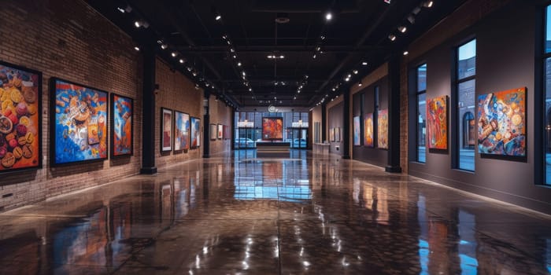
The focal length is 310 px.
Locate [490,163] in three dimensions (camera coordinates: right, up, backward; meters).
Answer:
(4.82, -0.57, -6.93)

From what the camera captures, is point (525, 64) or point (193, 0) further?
point (193, 0)

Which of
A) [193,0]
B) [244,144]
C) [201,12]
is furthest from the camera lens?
[244,144]

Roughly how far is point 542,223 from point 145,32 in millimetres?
11062

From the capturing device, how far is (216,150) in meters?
24.2

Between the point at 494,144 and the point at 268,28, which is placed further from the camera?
the point at 268,28

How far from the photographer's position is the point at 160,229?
4418 mm

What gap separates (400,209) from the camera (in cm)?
579

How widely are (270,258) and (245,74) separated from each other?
1280 cm

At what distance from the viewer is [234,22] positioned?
10289mm

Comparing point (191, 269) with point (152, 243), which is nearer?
point (191, 269)

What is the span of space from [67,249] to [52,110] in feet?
14.2

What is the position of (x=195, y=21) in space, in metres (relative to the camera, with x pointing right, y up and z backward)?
(-2.63, 3.83, -10.20)

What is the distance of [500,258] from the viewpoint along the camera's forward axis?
11.2 feet

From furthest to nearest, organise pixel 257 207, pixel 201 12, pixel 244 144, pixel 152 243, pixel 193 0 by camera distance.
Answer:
1. pixel 244 144
2. pixel 201 12
3. pixel 193 0
4. pixel 257 207
5. pixel 152 243

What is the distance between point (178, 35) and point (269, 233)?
9315 millimetres

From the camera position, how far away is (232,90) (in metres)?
23.3

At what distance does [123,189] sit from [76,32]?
4.02 meters

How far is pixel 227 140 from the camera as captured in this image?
2983 cm

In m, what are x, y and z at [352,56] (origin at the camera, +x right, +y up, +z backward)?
(3.44, 3.65, -13.86)

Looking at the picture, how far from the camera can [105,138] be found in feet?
28.8

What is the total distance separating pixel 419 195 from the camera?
7285 millimetres

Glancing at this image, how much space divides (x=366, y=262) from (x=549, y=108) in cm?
611
